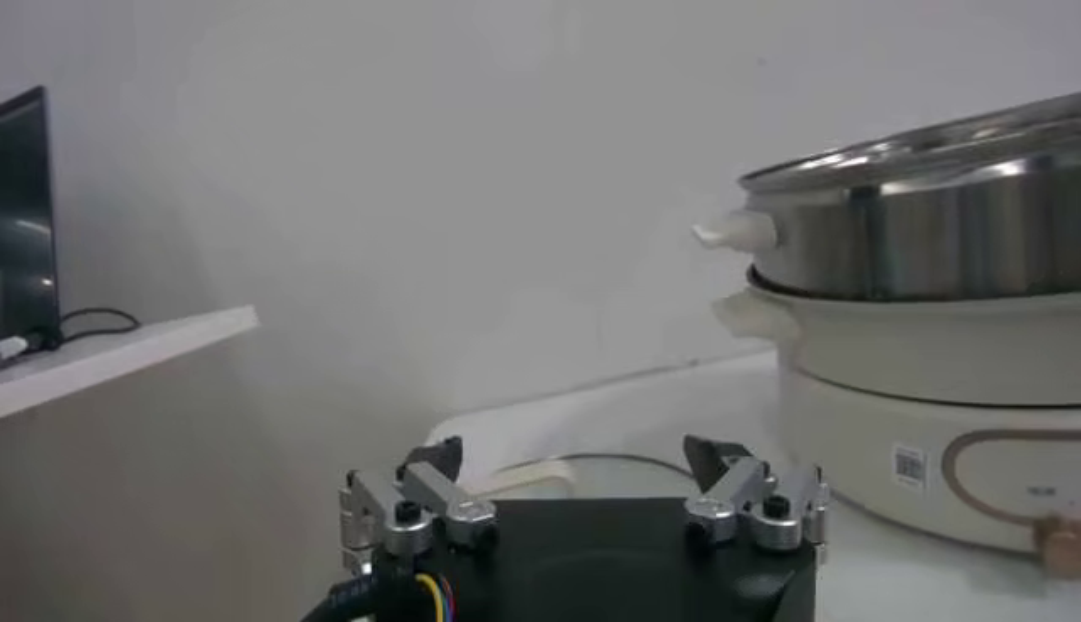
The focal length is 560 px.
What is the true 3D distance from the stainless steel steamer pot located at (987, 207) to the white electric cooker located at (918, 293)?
Roughly 4.9cm.
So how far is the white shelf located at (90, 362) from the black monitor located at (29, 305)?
Roughly 29.4cm.
